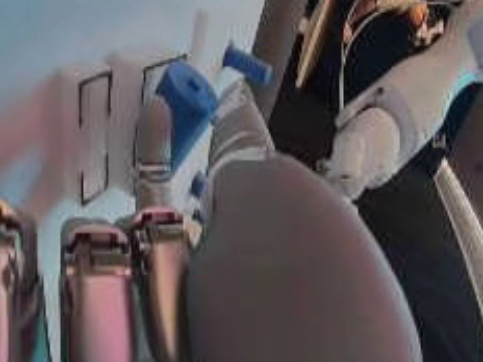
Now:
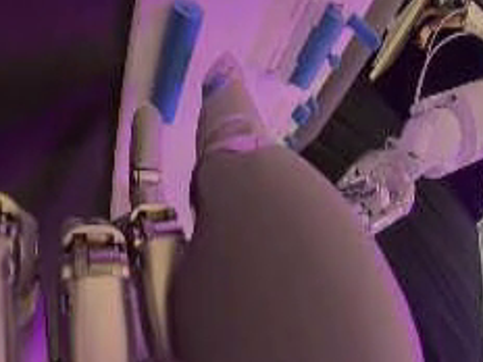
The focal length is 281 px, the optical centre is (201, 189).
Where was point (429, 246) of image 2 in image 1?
[393, 223]
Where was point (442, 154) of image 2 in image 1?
[380, 160]
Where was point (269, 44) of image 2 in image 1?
[76, 167]
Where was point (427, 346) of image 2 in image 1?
[417, 322]
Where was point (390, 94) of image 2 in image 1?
[319, 93]
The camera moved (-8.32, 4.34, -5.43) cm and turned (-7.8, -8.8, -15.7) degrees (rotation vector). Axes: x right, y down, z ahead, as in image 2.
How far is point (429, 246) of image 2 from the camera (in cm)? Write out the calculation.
Same point in image 1: (393, 223)
Lens distortion: too large to triangulate
Estimated depth ~ 151.7 cm
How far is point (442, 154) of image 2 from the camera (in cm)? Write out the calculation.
Same point in image 1: (380, 160)
Lens distortion: too large to triangulate
Estimated depth ~ 35.3 cm
